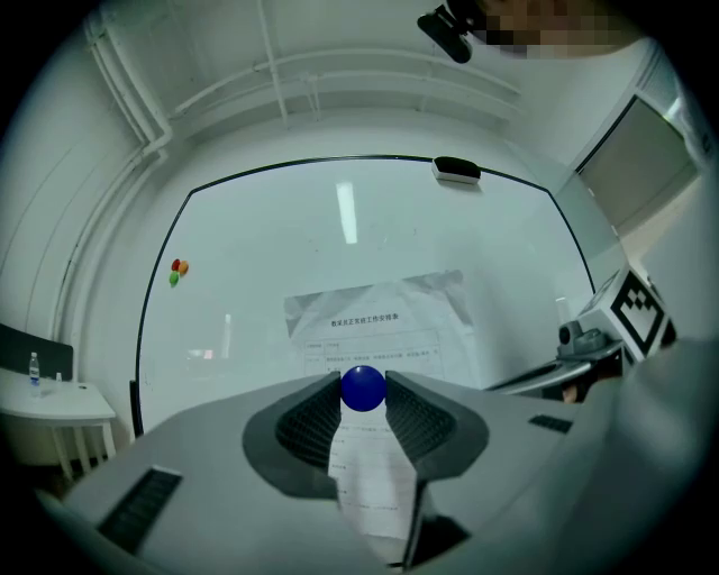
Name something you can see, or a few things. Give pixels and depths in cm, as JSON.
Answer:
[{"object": "round blue magnet", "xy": [363, 389], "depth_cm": 10.7}]

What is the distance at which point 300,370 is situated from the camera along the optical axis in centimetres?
20.6

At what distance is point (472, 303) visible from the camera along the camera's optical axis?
0.232 metres

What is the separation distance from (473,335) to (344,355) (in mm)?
186

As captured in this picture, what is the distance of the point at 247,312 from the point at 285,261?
10.3cm

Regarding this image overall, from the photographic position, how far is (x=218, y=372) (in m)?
0.203

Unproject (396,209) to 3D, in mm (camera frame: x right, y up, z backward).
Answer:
(65, 146, -296)

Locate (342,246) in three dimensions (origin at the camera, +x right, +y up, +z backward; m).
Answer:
(-0.031, 0.067, -0.269)

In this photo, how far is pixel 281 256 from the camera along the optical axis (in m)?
0.266

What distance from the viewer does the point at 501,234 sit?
278mm

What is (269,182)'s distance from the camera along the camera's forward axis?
34.0 cm

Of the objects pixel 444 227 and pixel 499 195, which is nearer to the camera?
pixel 444 227

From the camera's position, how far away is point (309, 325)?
0.227 m

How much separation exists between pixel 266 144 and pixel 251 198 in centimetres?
29.9

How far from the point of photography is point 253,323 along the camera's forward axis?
0.229 m

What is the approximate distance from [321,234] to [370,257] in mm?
95

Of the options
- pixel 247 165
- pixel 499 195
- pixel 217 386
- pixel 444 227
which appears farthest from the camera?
pixel 247 165

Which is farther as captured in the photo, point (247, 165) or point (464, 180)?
point (247, 165)
